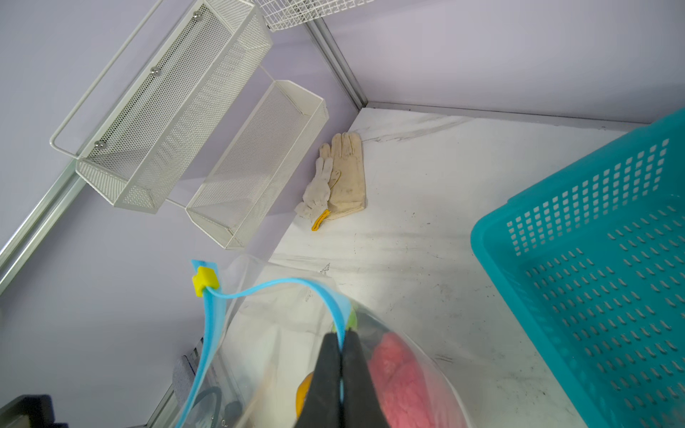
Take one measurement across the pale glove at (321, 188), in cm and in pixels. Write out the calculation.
True size ~ 15.2 cm
Edges: (308, 219), (332, 164)
Size in pixels = sqrt((332 - 308)**2 + (219 - 164)**2) = 60 px
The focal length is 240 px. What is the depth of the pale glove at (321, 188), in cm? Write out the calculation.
Depth = focal length * true size / size in pixels = 240 * 15.2 / 60 = 60.8 cm
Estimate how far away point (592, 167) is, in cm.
25.7
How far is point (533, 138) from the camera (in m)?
0.402
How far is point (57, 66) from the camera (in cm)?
34.0
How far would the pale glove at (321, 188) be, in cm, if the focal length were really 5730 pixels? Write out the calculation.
Depth = focal length * true size / size in pixels = 5730 * 15.2 / 60 = 1451.6 cm
